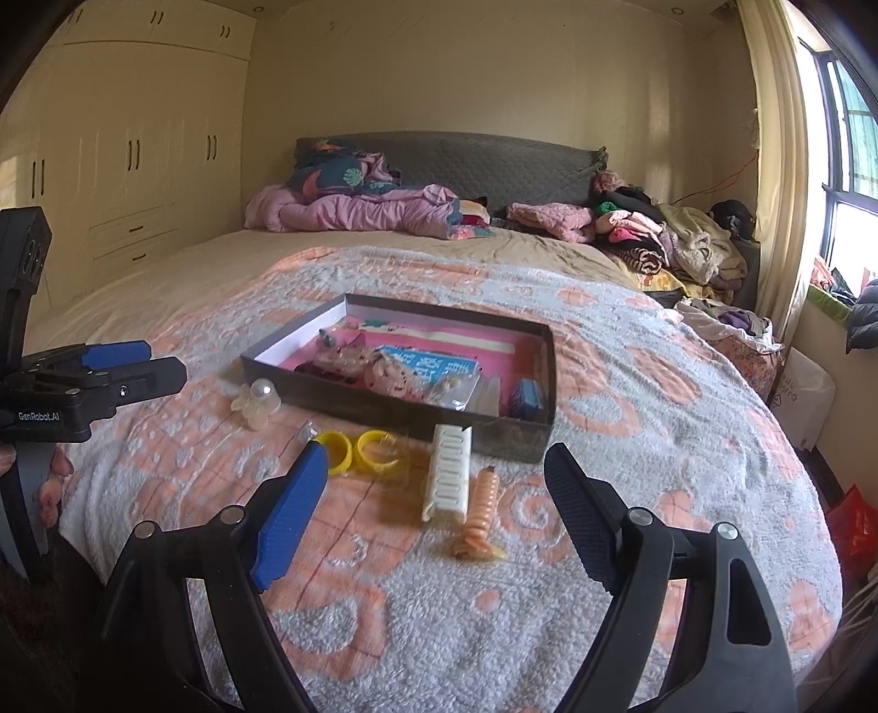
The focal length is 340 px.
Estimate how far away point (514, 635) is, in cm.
13.9
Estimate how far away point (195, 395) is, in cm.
28.7
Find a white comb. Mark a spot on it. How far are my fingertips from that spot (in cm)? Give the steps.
Where the fingertips would meet: at (438, 453), depth ≈ 12.9 cm
White comb: at (449, 475), depth ≈ 21.2 cm
Forward = object depth - fingertip depth = 21.2 - 12.9 = 8.3 cm
Right of the fingertips ≈ 0.8 cm
Down from the fingertips ≈ 3.8 cm
Straight-line distance = sqrt(forward^2 + right^2 + down^2) = sqrt(8.3^2 + 0.8^2 + 3.8^2) = 9.2 cm
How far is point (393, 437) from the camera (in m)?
0.269
